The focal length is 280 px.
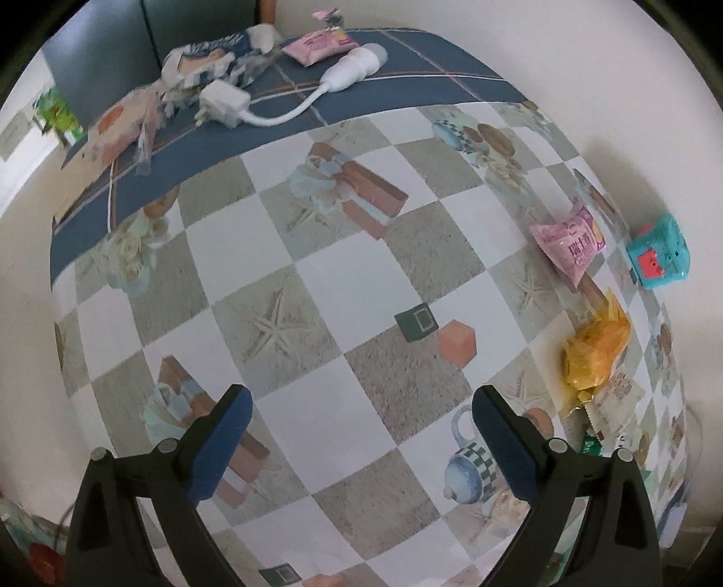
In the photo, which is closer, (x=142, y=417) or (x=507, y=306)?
(x=142, y=417)

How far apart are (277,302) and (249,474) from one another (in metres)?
0.110

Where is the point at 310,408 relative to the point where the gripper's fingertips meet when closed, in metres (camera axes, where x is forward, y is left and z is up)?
(0.024, 0.029, -0.023)

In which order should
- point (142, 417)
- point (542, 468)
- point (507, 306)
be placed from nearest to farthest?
point (542, 468), point (142, 417), point (507, 306)

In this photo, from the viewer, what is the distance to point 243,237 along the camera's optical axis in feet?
0.571

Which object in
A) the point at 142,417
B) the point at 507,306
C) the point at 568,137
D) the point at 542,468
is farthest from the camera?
the point at 568,137

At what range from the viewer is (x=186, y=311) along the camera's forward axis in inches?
6.17

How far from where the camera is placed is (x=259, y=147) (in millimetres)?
195

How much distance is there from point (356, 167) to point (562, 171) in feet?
0.903

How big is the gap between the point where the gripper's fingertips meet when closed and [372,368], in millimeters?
35

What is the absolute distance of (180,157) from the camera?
185 millimetres

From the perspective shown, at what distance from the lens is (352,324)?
17.0 centimetres

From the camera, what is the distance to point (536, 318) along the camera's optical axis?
0.190 m

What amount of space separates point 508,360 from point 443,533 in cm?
13.6

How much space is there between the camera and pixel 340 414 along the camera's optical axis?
0.156m

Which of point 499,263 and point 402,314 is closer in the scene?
point 402,314

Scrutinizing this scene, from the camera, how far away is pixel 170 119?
0.191 metres

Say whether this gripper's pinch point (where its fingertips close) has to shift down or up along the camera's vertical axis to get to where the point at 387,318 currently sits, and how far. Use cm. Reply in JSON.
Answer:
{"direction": "up", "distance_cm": 3.0}

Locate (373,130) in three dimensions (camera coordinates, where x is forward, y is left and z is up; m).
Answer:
(0.215, -0.012, 0.165)

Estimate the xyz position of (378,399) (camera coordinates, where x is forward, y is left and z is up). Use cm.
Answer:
(16.1, -1.1, -5.4)

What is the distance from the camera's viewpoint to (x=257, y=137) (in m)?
0.198

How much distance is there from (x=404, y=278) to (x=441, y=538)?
18.9cm

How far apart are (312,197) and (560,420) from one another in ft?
0.871

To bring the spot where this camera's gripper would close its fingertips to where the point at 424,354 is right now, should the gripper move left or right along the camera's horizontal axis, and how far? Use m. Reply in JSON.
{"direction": "right", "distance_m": 0.041}

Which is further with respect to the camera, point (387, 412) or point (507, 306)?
point (507, 306)

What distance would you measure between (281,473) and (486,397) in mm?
125

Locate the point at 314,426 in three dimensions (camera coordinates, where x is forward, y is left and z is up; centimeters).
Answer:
(15.2, 2.7, -6.8)
